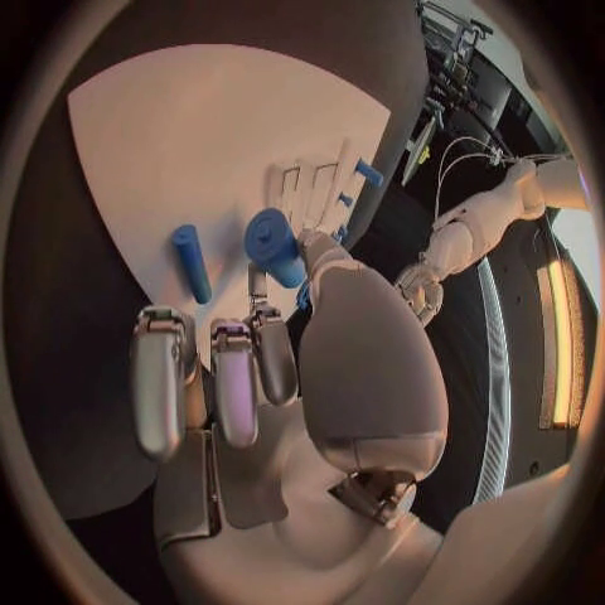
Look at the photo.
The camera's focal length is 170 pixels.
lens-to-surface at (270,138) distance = 9.7 centimetres
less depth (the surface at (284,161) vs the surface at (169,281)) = the surface at (169,281)
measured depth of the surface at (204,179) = 8.0 centimetres
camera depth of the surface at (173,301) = 10.5 centimetres
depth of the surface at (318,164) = 12.8 centimetres
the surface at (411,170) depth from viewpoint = 118.6 centimetres
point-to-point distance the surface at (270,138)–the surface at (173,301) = 11.8 centimetres
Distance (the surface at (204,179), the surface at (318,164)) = 9.5 centimetres
